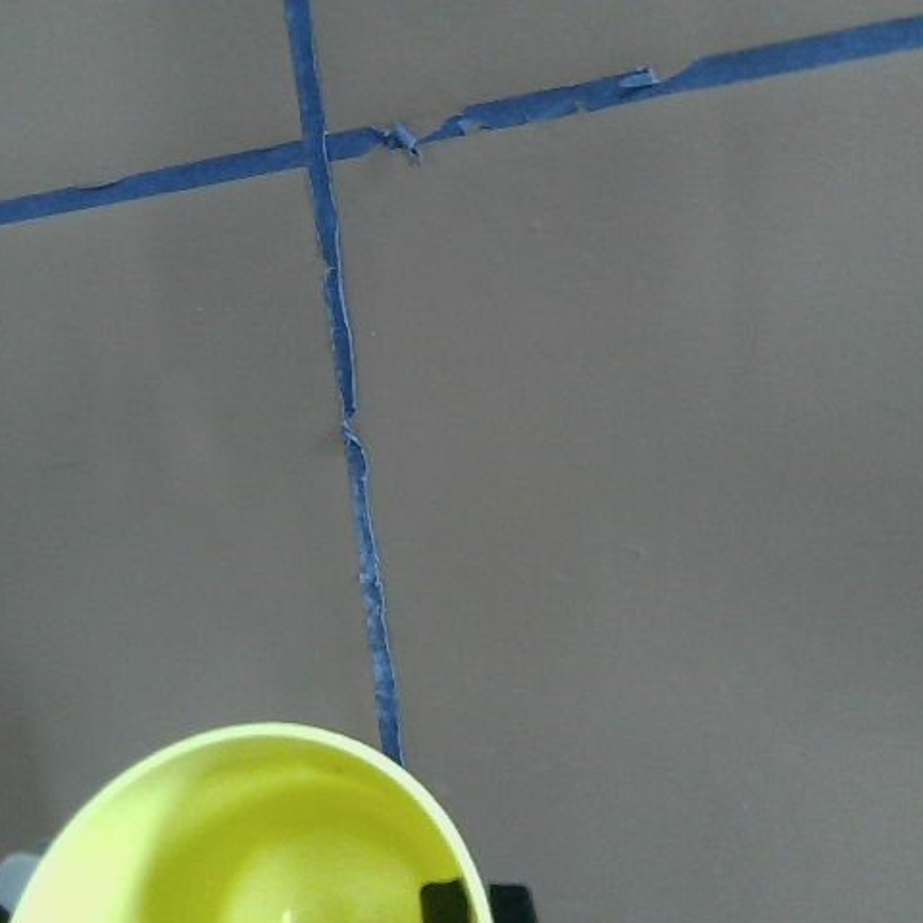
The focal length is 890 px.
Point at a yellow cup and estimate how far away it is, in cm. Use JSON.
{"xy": [247, 822], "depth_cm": 20.4}
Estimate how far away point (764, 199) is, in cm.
30.1
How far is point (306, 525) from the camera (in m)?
0.38
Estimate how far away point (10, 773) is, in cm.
45.1
